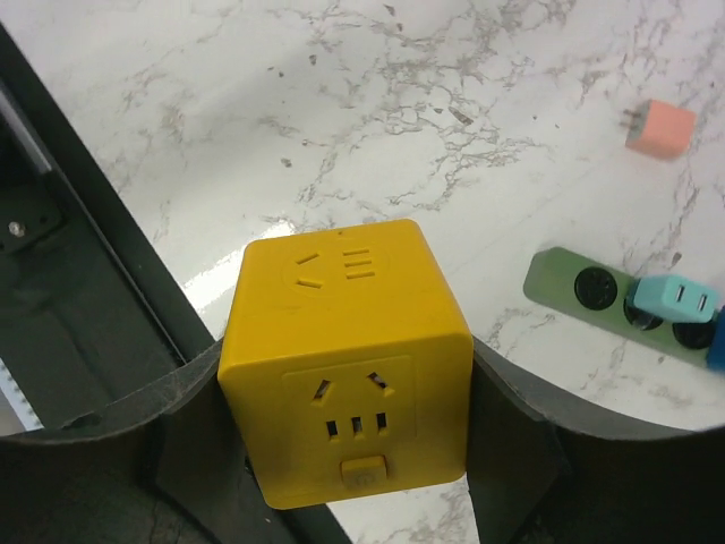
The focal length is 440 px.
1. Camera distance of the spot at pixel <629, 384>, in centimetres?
about 38.9 centimetres
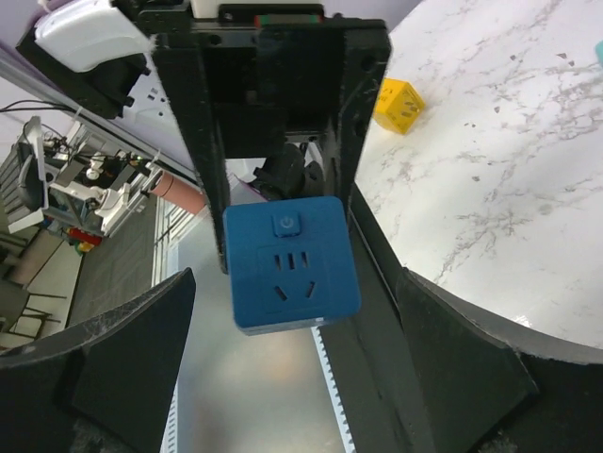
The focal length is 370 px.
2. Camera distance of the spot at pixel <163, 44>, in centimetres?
about 15.4 centimetres
